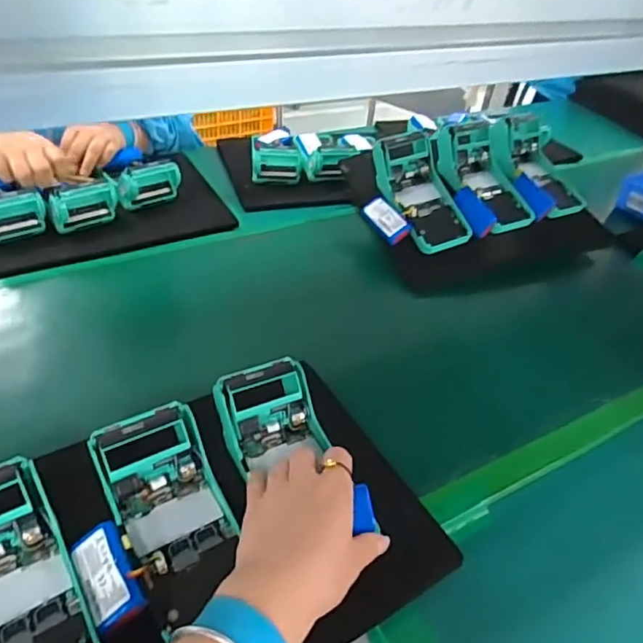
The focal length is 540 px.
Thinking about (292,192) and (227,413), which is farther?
(292,192)

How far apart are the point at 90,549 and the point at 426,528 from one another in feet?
0.827

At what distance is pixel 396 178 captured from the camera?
745 mm

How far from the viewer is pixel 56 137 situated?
2.738 ft

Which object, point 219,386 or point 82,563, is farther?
point 219,386

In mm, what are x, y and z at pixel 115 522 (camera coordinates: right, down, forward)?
(-149, 145, 389)

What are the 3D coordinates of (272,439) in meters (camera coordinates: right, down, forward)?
(-0.043, 0.103, 0.471)

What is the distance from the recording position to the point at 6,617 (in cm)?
34.7

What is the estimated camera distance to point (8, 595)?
35.9 centimetres

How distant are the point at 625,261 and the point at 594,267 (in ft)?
0.152

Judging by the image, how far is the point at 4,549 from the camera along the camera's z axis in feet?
1.204

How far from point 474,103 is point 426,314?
1.736 metres

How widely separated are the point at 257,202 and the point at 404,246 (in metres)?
0.302

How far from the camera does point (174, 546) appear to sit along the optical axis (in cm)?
39.2

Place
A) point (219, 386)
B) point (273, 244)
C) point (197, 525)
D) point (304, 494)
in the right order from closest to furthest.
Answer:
point (304, 494) → point (197, 525) → point (219, 386) → point (273, 244)

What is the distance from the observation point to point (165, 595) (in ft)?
1.205

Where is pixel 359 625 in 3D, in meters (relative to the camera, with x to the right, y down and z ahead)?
(0.028, 0.221, 0.387)

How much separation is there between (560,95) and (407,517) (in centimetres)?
144.5

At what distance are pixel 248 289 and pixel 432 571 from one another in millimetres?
475

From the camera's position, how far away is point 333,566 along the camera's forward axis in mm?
325

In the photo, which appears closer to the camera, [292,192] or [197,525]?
[197,525]

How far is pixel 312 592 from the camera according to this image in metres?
0.311

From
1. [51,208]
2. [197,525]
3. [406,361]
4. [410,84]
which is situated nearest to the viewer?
[410,84]
